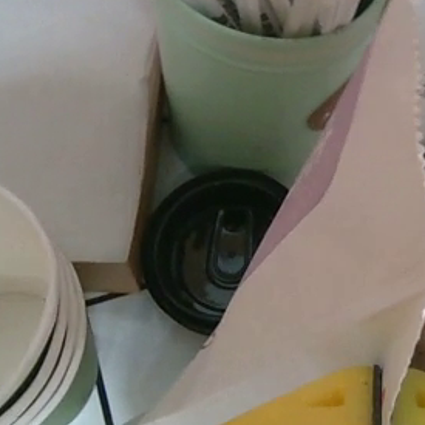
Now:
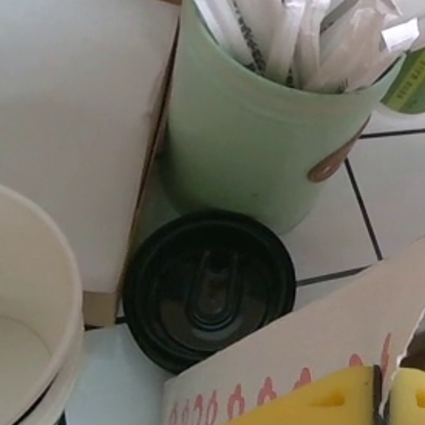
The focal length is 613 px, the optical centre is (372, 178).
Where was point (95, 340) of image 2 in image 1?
[124, 306]
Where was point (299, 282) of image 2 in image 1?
hidden
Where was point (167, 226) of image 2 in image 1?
[179, 189]
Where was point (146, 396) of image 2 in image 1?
[181, 356]
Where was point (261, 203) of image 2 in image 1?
[268, 156]
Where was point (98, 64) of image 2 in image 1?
[91, 34]
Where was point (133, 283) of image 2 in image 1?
[151, 249]
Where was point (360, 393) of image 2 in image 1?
on the gripper
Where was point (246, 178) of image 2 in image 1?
[246, 133]
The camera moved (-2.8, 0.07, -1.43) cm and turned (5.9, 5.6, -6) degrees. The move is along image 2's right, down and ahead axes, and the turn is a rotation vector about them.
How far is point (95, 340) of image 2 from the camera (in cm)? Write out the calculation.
Match in image 1: (124, 306)
Lens distortion: small
With the camera's turn undone = (124, 306) rotated by (-5.9, -5.6, 6) degrees = (27, 349)
Parallax in x = 27 - 95 = -68 px
Pixels from centre = 27 - 372 = -345 px
Depth = (focal length · move right - pixels from centre · move ahead) / parallax = (613 · (-2.8) - (-345) · (-1.43)) / (-68) = (-1716.4 - 493.35) / (-68) = -2209.75 / (-68) = 32.5 cm
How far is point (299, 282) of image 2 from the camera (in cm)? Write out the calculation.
Match in image 1: hidden, so can't triangulate
Estimated depth ≈ 38.5 cm
